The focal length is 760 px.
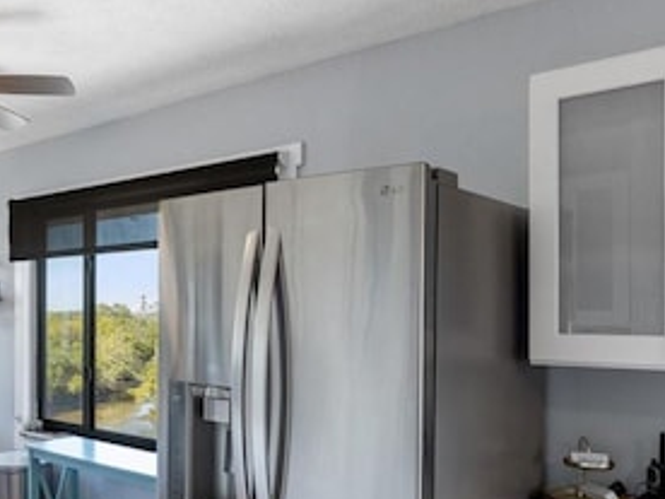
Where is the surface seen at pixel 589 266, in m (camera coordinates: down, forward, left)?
(0.05, 2.18, -0.67)

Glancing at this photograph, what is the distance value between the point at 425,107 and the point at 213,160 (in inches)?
40.2

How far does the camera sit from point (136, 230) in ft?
12.0

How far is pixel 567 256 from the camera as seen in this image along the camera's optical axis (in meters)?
2.20

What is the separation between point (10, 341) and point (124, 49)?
2190 millimetres

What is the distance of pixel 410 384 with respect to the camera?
1780 millimetres

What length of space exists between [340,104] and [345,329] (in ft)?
4.39

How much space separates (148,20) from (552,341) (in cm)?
165

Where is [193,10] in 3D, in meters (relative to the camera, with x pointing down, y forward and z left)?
(-0.78, 2.53, 0.47)

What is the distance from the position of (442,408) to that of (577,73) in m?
1.00

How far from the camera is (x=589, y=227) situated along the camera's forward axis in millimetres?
2186

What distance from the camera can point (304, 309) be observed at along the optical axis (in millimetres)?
1932

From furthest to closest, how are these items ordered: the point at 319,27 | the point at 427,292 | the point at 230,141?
the point at 230,141 > the point at 319,27 > the point at 427,292

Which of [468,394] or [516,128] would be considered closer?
[468,394]

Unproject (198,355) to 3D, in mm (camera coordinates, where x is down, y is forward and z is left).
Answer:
(303, 2113, 384)

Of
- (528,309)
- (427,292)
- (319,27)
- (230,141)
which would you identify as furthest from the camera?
(230,141)

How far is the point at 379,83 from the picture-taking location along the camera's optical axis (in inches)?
114

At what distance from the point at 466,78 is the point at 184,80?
120 cm

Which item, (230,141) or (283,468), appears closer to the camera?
(283,468)

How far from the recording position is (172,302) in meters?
2.20

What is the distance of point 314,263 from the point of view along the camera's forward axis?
6.33 ft

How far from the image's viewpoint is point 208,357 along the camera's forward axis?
6.87 ft

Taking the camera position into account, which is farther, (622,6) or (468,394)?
(622,6)
